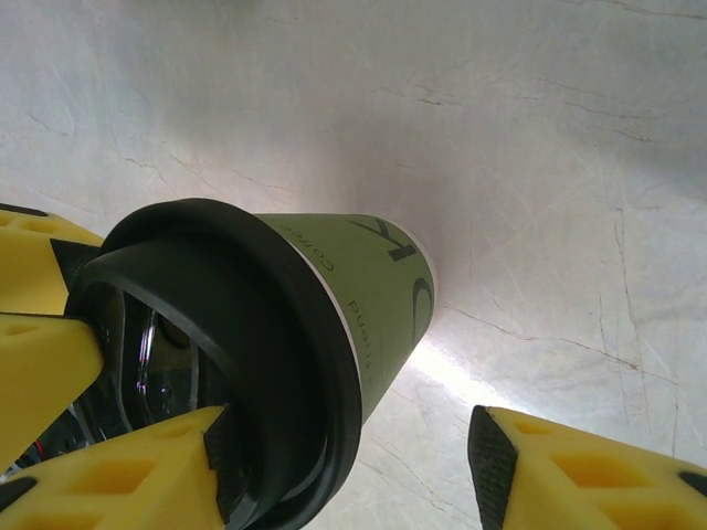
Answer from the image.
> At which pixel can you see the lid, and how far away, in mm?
(243, 331), 87mm
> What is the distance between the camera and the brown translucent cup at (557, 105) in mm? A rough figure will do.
I can't spot any brown translucent cup.
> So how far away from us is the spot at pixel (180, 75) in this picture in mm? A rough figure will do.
It's about 232mm away.
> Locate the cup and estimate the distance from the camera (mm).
(365, 298), 117mm
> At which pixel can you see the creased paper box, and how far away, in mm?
I can't spot any creased paper box.
